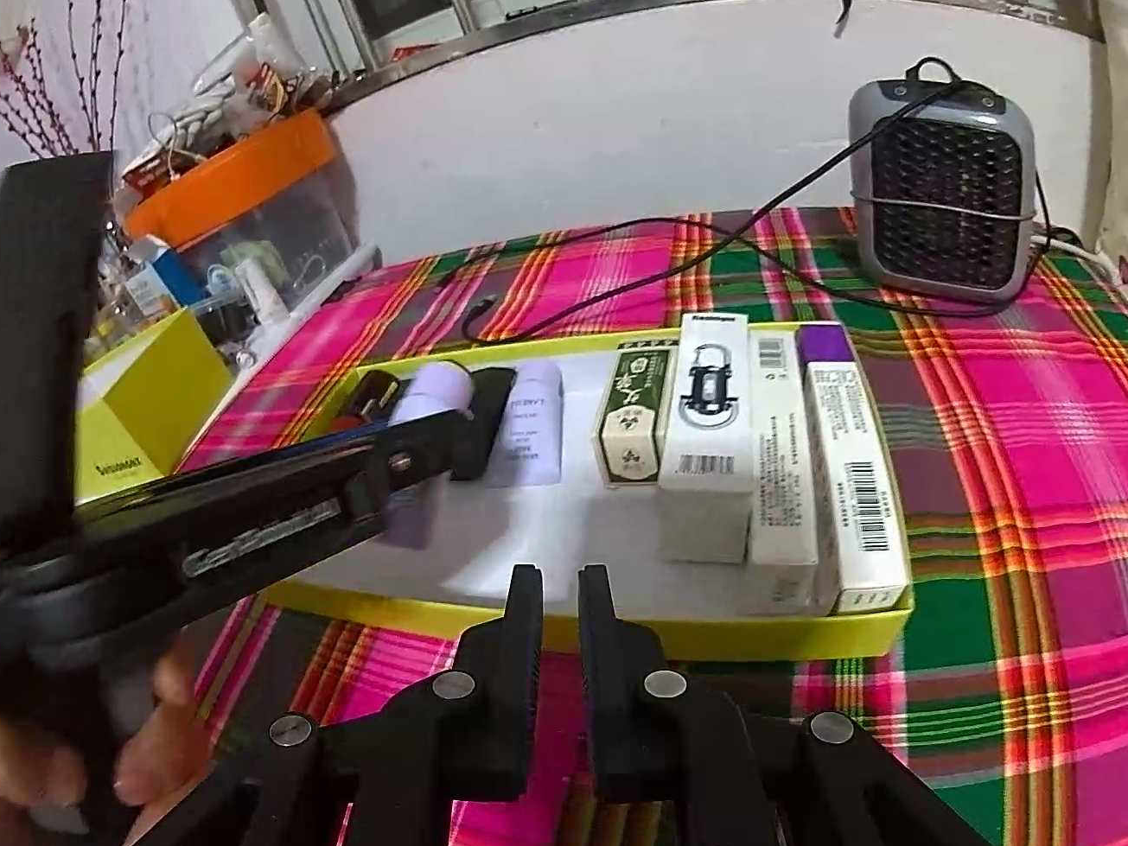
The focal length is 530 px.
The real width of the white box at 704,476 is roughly 2.9cm.
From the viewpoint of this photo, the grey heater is 21.6cm away.
